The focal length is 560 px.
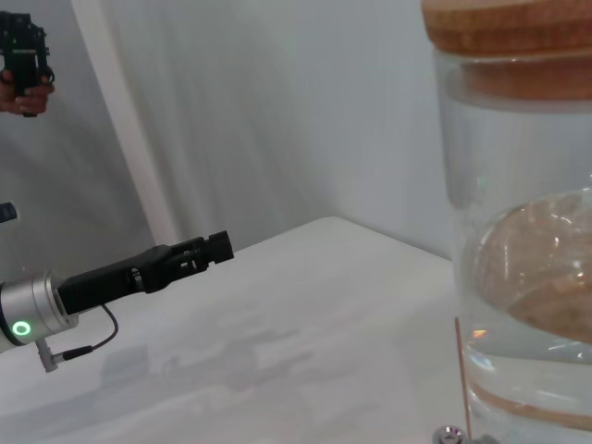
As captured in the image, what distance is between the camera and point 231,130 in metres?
1.087

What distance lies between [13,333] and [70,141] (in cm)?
108.2

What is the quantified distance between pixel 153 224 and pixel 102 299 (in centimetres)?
111.9

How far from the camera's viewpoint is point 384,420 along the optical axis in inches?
17.79

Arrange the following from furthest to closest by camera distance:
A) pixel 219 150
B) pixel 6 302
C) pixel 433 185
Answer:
pixel 219 150, pixel 433 185, pixel 6 302

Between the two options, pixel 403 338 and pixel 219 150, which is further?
pixel 219 150

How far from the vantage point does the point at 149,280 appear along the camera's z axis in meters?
0.457

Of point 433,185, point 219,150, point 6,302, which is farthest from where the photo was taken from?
point 219,150

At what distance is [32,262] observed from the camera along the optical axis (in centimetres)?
146.1

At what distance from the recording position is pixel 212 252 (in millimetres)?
463

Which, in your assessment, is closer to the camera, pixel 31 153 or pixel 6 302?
pixel 6 302

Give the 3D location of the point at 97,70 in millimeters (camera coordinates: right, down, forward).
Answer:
(-506, -377, 1395)

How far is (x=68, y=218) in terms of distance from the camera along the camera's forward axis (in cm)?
146.4

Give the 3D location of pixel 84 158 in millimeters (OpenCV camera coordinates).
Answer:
(-555, -165, 1438)

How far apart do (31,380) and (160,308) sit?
0.160 m

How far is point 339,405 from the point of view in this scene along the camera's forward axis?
18.78 inches

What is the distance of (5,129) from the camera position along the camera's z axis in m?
1.358

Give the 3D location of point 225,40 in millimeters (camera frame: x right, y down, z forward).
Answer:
(-134, -318, 979)

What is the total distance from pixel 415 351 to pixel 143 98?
1148mm

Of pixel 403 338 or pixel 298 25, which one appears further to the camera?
pixel 298 25

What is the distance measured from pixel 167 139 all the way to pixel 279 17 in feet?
2.262

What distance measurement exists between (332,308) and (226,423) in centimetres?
18.6

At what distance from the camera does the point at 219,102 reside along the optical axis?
1.086 metres
